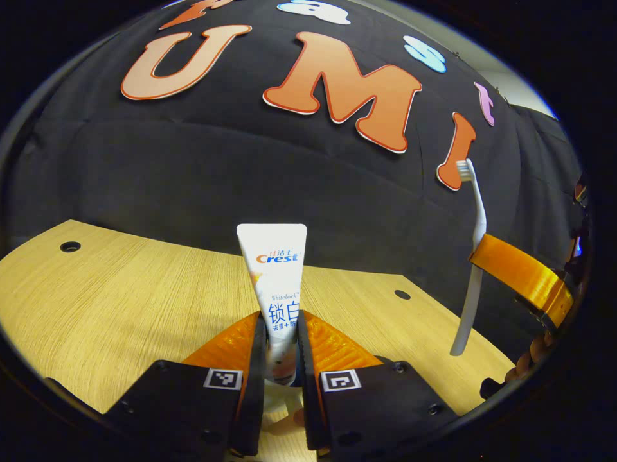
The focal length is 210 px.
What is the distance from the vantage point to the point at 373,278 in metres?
0.609

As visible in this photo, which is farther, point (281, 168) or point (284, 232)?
point (281, 168)

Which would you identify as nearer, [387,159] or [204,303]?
[204,303]

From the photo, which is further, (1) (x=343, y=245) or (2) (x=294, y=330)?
(1) (x=343, y=245)

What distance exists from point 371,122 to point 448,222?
528 millimetres

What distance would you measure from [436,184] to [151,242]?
859 millimetres

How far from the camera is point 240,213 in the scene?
45.9cm

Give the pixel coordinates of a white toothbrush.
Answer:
[470,301]

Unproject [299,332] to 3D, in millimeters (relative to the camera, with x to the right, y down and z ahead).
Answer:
(-4, 72, 114)

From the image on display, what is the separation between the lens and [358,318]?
377mm

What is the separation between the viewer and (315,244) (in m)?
0.541

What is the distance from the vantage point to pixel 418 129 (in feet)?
1.520

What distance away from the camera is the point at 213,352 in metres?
0.079

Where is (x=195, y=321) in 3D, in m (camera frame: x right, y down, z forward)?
(-0.162, 0.152, 0.241)

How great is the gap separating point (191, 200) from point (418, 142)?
63.2cm

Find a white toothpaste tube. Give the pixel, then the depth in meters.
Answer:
(276, 276), 0.110 meters

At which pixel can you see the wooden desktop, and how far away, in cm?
[129,308], 19.4 cm

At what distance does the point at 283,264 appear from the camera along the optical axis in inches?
4.33

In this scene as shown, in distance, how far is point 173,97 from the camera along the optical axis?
29.1cm

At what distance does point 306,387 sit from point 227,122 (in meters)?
0.486
